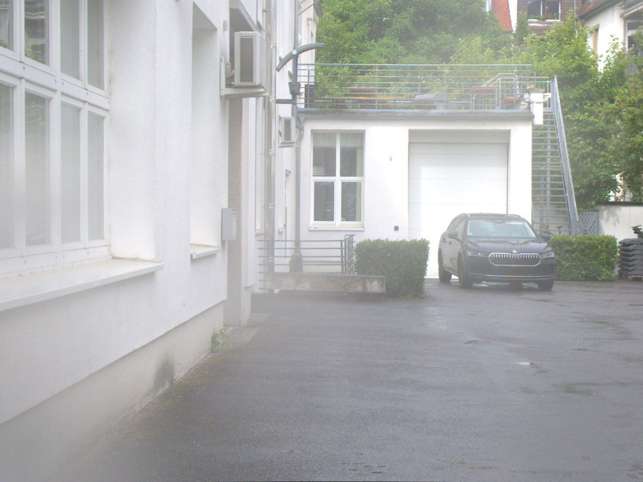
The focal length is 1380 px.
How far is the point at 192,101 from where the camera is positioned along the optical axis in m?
10.9

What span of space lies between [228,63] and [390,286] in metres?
9.22

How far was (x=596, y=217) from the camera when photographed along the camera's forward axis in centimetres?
4360

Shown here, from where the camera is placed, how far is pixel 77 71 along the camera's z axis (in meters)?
9.67

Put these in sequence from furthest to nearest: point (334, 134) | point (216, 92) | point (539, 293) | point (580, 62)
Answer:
point (580, 62)
point (334, 134)
point (539, 293)
point (216, 92)

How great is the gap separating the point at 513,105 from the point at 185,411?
28.8m

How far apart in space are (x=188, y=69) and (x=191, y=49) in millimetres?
269

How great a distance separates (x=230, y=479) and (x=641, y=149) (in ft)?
108

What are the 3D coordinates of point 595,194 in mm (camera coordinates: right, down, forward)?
(8781, -1474, 44053)

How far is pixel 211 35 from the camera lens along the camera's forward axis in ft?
42.9

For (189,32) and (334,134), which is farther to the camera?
(334,134)

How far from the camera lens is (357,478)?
748 cm

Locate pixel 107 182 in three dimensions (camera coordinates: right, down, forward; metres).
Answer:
(-1.50, -0.41, 9.63)

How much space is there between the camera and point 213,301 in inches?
487

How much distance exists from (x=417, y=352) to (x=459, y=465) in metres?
6.72

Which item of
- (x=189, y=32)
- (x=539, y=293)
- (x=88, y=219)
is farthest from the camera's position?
(x=539, y=293)

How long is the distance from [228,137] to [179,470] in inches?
247

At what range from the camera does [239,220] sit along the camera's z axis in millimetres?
13612

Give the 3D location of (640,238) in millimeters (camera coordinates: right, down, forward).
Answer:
(8919, -58, 38521)

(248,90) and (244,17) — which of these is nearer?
(248,90)

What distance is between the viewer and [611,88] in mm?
44816

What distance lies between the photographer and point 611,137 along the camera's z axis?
147ft

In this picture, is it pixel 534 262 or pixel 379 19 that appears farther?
pixel 379 19
